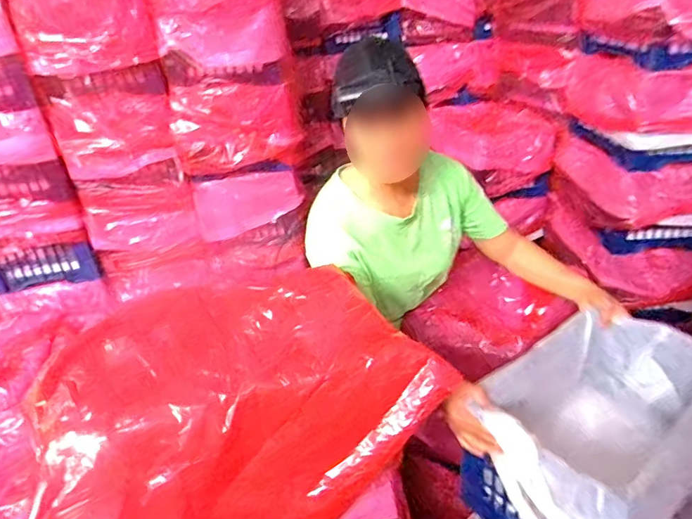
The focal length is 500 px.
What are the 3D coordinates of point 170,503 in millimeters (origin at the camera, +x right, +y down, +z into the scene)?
(-225, 314, 644)

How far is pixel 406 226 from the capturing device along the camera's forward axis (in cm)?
101.2

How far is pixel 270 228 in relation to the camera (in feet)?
4.827

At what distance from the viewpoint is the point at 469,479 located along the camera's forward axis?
883mm

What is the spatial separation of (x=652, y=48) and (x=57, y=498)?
1.371 metres

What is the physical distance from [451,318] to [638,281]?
657 mm

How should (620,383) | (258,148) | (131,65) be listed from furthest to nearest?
(258,148) > (131,65) > (620,383)

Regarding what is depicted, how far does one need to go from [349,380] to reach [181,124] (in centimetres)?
87.2

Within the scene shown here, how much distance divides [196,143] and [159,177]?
14.9 cm

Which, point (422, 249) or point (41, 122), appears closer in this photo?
point (422, 249)

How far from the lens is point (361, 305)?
31.25 inches

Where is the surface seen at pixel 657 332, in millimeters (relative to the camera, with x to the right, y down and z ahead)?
(581, 137, 906)

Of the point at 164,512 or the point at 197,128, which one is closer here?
the point at 164,512

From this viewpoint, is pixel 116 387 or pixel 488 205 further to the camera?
pixel 488 205

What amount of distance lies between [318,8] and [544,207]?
1021mm

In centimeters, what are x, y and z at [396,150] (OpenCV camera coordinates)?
(9.3, -19.7, 89.8)

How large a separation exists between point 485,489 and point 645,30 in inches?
40.54

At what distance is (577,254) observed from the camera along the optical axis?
150.6 cm

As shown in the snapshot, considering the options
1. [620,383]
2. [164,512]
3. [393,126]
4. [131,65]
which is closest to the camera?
[164,512]

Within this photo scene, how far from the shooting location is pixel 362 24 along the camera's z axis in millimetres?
1712

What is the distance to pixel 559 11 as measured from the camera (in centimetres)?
145.3

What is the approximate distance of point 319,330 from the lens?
0.757m

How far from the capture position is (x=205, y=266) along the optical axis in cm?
148.3
